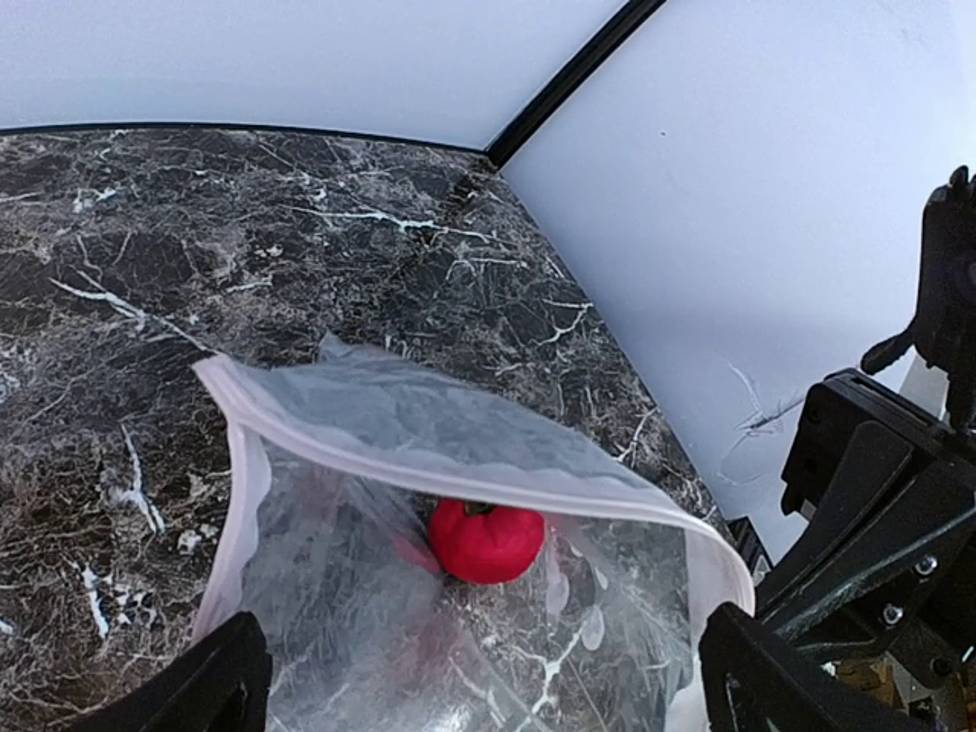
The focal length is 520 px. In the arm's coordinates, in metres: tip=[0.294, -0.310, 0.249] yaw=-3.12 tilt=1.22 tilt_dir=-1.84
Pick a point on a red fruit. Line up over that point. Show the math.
Red fruit: pixel (485, 545)
Where the gripper would land: (230, 681)
Gap right in the image ≈ 0.131 m
Gap up in the image ≈ 0.103 m
Image right, in the arm's axes = (cos(yaw), sin(yaw)) = (cos(-3.12), sin(-3.12)) = (-1.000, -0.022)
Image up, in the arm's axes = (-sin(yaw), cos(yaw)) = (0.022, -1.000)
Move = gap right * image right + gap up * image up = 0.131 * (-1.000, -0.022) + 0.103 * (0.022, -1.000) = (-0.129, -0.106) m
Goal = tip + move = (0.294, -0.310) + (-0.129, -0.106) = (0.165, -0.416) m
Distance to move = sqrt((-0.129)^2 + (-0.106)^2) = 0.167 m
Already lined up (within 0.02 m)? 0.167 >= 0.02, so no
